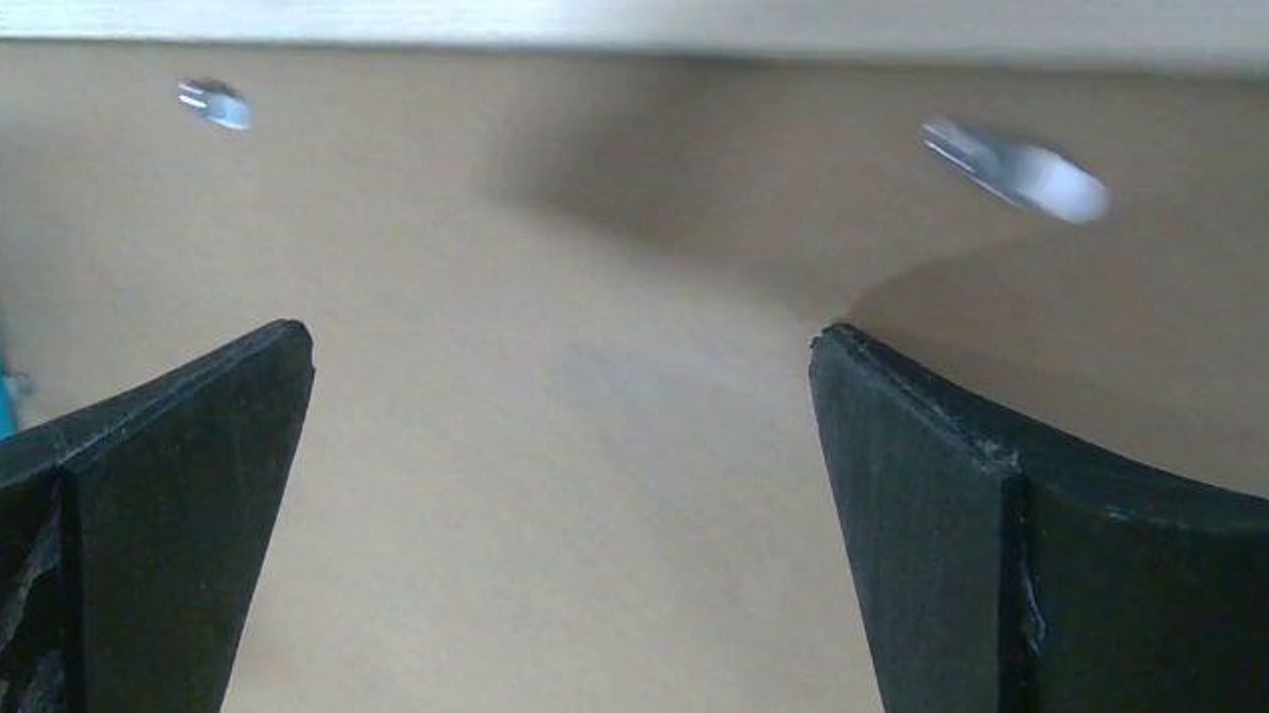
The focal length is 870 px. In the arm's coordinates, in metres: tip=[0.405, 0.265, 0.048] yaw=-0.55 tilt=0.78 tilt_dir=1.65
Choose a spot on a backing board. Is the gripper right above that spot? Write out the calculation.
Backing board: pixel (573, 277)
Where the gripper would land: (637, 295)
Offset right in the picture ~ -0.015 m
Offset up in the picture ~ 0.001 m
Picture right, in the arm's axes = (cos(yaw), sin(yaw)) = (cos(-0.55), sin(-0.55)) = (0.853, -0.523)
Picture up, in the arm's axes = (-sin(yaw), cos(yaw)) = (0.523, 0.853)
Move = offset right * picture right + offset up * picture up = -0.015 * (0.853, -0.523) + 0.001 * (0.523, 0.853) = (-0.012, 0.009) m
New position = tip + move = (0.405, 0.265) + (-0.012, 0.009) = (0.393, 0.274) m
Length of the move = sqrt((-0.012)**2 + 0.009**2) = 0.015 m
Lined up (within 0.02 m)? 0.015 < 0.02, so yes
